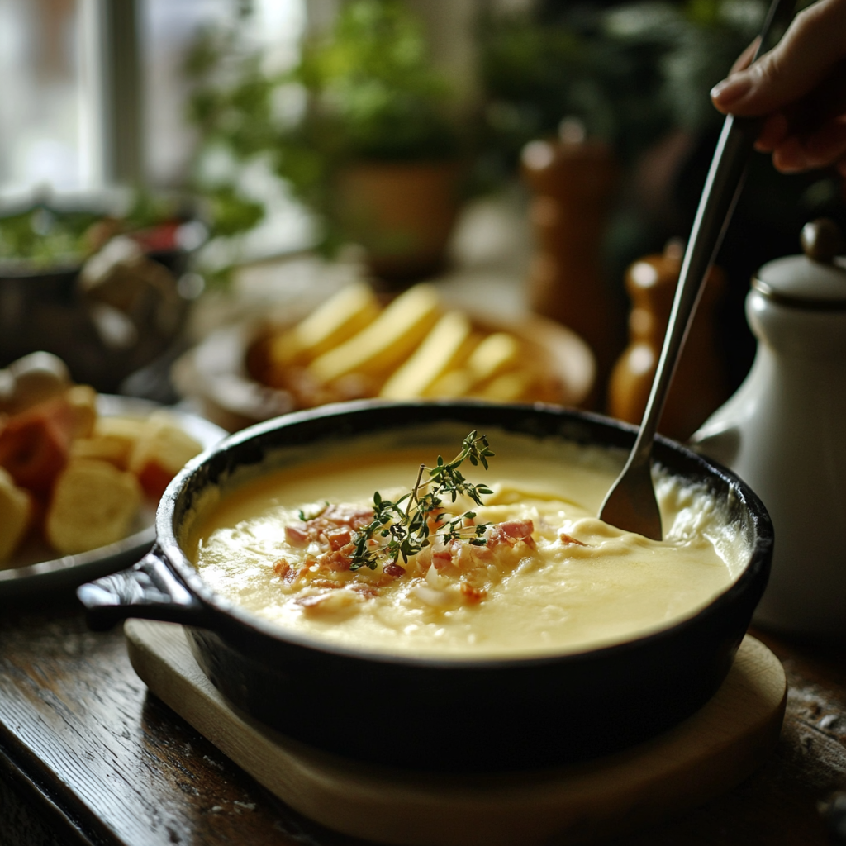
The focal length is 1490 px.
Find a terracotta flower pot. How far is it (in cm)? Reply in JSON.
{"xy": [400, 215], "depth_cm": 121.9}
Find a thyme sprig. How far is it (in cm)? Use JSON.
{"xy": [424, 511], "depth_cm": 55.6}
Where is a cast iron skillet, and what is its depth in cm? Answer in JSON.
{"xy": [434, 686], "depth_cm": 45.7}
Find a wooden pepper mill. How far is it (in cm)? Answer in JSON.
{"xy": [572, 238], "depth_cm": 94.0}
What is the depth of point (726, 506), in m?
0.56
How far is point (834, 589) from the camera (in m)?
0.57
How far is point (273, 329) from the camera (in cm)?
94.9
